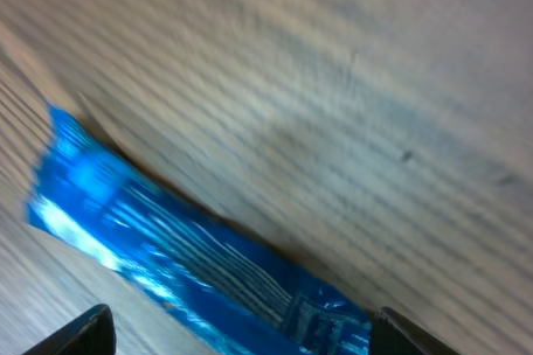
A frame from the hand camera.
The sideways correction needed to align the end effector with the blue packet @ (278, 321) is 0.018 meters right.
The axial distance from the jaws to the blue packet @ (278, 321) is 0.066 meters.
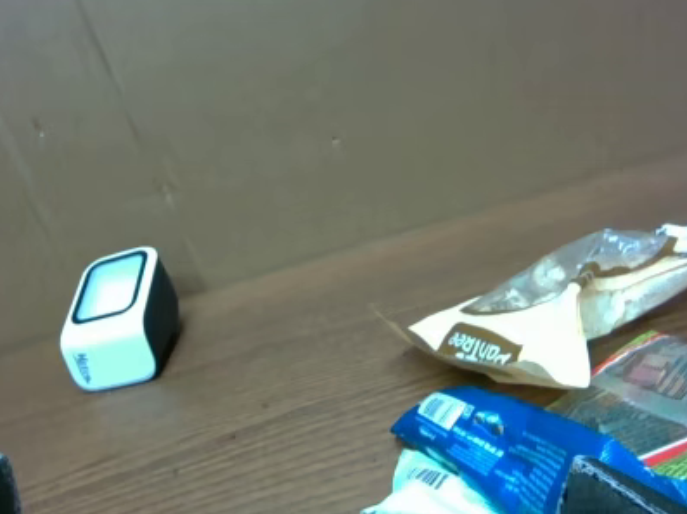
The sideways correction needed to align the end effector with the blue packet @ (507, 443) is 0.100 meters right.
The axial distance from the jaws to the blue packet @ (507, 443) is 0.129 meters.
